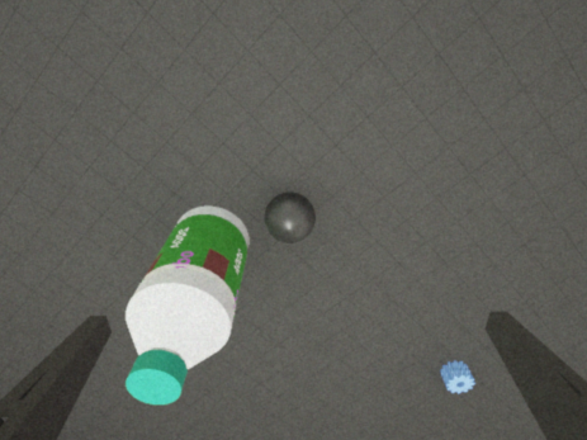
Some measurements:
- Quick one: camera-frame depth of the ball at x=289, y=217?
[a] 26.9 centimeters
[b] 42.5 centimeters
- [a]
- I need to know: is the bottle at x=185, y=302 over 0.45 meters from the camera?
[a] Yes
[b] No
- [b]
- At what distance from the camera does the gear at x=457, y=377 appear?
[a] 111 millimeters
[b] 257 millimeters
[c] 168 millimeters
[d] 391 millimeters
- [d]
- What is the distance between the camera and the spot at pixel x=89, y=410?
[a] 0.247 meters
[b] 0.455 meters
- [b]
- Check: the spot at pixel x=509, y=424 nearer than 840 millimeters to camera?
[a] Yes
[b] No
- [a]
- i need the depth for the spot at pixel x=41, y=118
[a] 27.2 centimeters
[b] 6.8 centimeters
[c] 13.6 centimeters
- [a]
